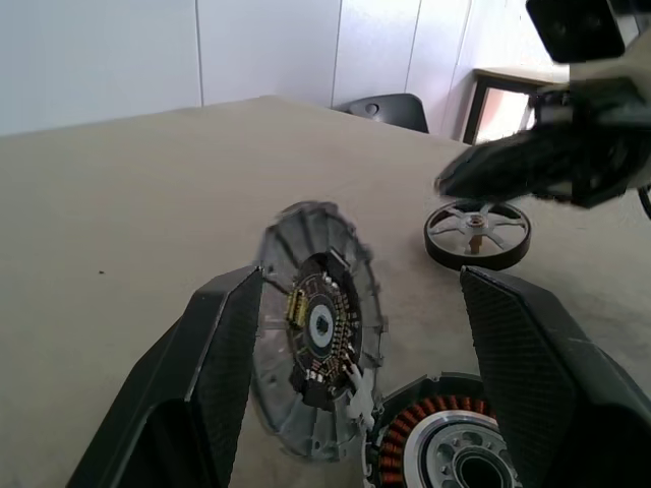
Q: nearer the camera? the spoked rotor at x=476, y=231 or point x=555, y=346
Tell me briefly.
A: Looks like point x=555, y=346.
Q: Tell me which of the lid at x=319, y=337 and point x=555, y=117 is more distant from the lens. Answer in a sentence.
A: It would be point x=555, y=117.
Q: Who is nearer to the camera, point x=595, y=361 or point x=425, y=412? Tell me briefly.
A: Point x=595, y=361, it seems.
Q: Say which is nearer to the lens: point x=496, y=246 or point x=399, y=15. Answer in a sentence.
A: Point x=496, y=246 is closer.
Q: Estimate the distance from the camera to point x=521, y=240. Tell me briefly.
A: Roughly 11 inches.
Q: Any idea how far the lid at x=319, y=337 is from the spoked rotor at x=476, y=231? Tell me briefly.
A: About 8 inches, straight-line.
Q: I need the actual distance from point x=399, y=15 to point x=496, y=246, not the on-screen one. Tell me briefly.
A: Just about 40 inches.
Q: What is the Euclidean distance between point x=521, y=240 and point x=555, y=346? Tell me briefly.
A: roughly 10 inches
